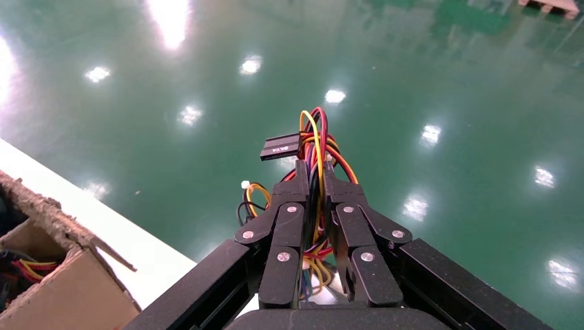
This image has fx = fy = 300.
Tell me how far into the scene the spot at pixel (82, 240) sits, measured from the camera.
The camera is 31.2 cm from the spot at pixel (82, 240).
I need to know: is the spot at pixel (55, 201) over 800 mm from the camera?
no
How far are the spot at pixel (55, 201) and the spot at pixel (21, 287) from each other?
It comes to 9.9 cm.
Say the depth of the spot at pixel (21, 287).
Roughly 33.0 cm.
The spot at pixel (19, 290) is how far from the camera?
Roughly 32.8 cm.
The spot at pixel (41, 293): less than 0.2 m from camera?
no
